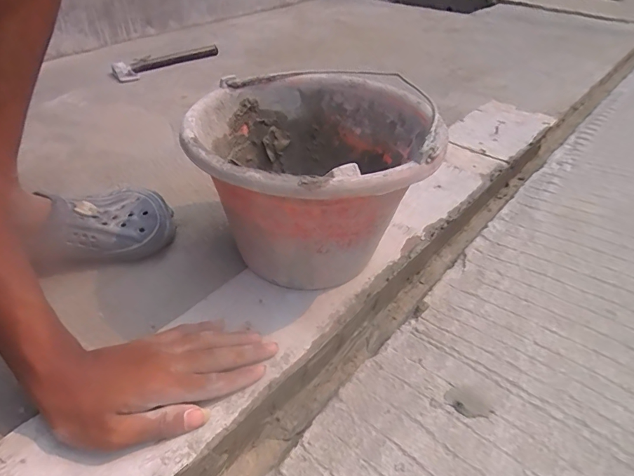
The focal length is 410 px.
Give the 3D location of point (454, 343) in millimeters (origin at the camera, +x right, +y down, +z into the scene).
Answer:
(131, 102, 412)

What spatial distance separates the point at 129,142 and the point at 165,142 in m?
0.066

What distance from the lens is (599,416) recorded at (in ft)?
1.159

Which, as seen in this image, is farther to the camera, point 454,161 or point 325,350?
point 454,161

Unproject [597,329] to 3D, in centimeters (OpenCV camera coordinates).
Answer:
(26.6, 8.8, 42.5)

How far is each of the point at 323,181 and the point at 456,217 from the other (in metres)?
0.301

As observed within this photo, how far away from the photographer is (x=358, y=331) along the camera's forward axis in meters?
0.452

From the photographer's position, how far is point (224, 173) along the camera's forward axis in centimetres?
31.3

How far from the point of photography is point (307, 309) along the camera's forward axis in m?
0.408

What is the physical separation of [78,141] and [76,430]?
1.821 ft

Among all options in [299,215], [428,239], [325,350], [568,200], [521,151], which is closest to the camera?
[299,215]

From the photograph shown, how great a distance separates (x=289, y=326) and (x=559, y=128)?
0.736 m

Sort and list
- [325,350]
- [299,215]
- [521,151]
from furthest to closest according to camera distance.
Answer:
[521,151], [325,350], [299,215]

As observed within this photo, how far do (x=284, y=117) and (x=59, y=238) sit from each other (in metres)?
0.288

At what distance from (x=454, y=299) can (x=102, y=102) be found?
0.756 m

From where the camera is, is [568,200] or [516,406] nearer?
[516,406]

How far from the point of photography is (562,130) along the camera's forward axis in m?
0.858

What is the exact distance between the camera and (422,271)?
533mm

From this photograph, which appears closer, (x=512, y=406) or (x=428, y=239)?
(x=512, y=406)

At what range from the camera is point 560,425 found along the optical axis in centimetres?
34.7

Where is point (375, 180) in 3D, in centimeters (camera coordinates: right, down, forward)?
(4.2, -4.3, 31.0)

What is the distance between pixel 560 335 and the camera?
41.9cm

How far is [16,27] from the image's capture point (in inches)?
13.23
